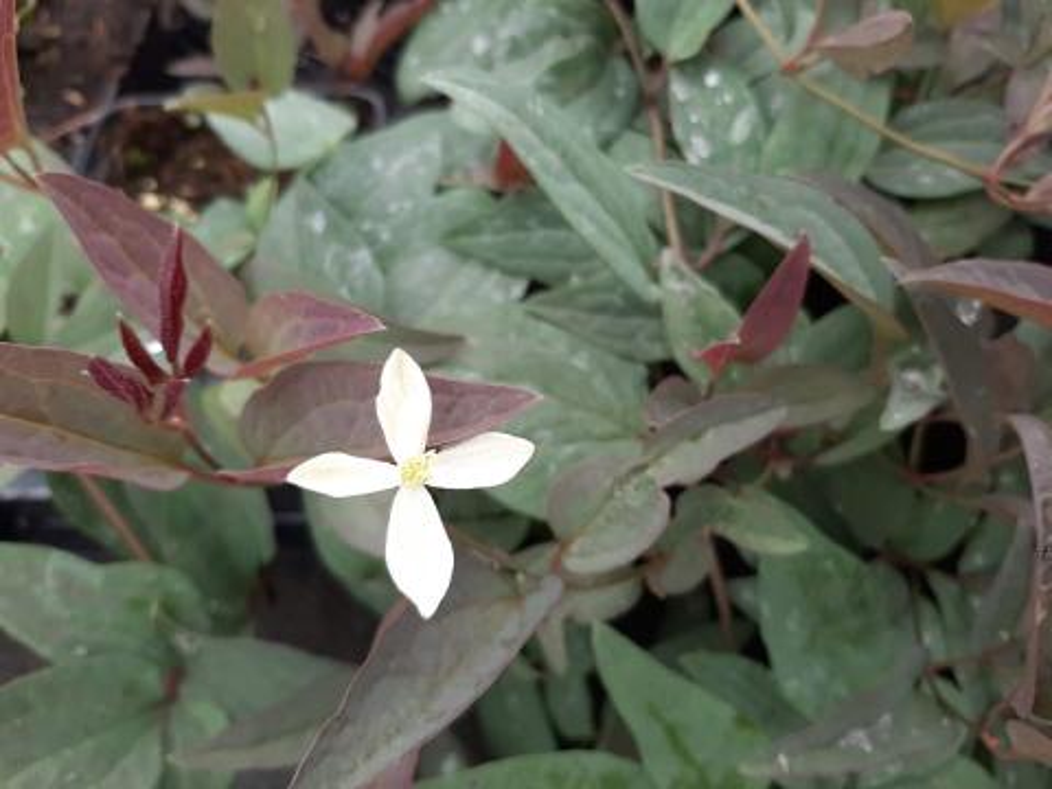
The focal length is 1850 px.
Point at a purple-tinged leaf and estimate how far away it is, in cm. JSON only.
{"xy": [932, 316], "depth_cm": 34.8}
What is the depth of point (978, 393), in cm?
35.5
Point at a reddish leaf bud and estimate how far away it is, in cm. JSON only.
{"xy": [172, 296], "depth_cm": 30.4}
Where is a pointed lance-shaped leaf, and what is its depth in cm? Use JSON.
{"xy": [353, 413], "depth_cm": 31.6}
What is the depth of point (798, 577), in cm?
37.7
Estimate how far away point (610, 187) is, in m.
0.391
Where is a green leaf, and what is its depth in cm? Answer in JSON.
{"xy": [787, 222], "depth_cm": 35.3}
